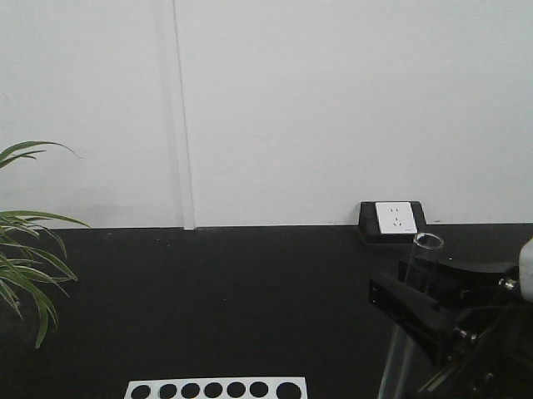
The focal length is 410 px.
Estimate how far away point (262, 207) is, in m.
1.035
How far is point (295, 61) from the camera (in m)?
0.885
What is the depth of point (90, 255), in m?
0.943
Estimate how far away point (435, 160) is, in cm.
99.7
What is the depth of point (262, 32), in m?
0.857
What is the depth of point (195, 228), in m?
1.046
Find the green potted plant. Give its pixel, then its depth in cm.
(29, 269), 65.4 cm
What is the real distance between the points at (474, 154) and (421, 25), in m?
0.334
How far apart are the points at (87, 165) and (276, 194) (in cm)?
46.3
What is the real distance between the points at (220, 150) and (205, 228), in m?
0.207
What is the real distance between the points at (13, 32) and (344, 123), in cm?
72.8
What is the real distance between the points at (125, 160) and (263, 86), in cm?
37.3
